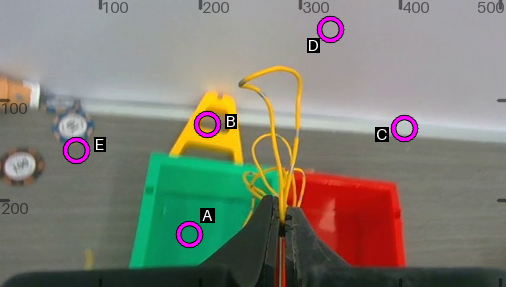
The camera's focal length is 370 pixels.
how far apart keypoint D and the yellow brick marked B Approx. 17.6 centimetres
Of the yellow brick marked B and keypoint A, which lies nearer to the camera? Keypoint A
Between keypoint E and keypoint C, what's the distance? Approx. 40.5 centimetres
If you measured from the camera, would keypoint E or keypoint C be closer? Keypoint E
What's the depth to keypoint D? Approx. 36.6 centimetres
